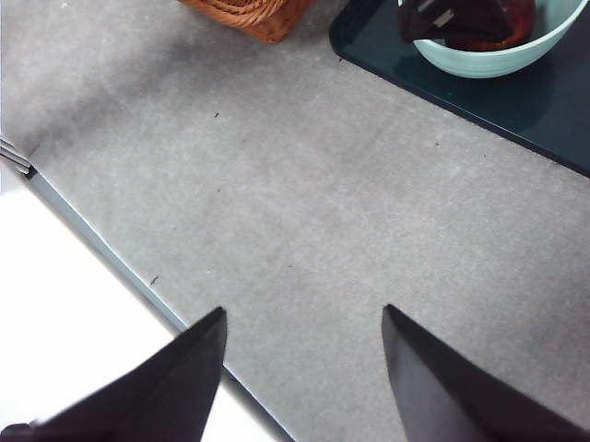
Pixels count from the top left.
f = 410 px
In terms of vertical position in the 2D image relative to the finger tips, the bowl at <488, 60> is further up.
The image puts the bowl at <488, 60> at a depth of 266 millimetres.
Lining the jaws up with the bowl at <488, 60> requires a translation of 118 millimetres right and 71 millimetres up.
